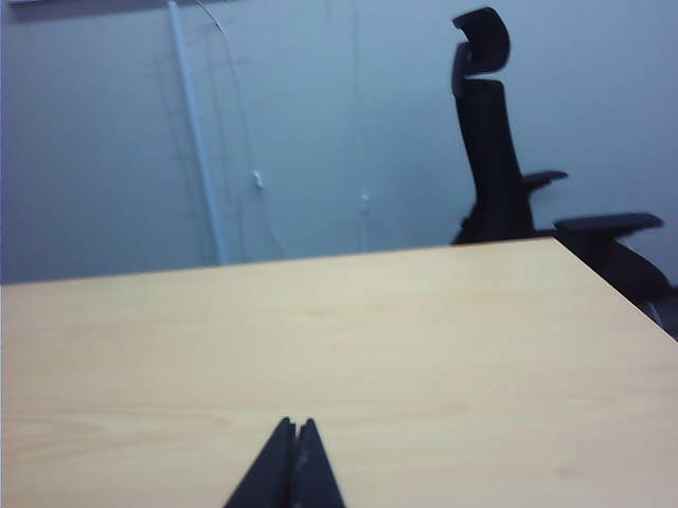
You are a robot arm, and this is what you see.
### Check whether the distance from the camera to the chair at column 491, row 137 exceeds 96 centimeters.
yes

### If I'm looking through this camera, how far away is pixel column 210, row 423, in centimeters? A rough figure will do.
approximately 40 centimeters

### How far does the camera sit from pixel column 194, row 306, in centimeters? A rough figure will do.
approximately 64 centimeters

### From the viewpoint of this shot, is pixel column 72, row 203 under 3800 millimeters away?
yes

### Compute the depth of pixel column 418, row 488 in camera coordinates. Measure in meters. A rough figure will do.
approximately 0.32 meters

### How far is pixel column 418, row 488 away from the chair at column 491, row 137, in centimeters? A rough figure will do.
approximately 112 centimeters

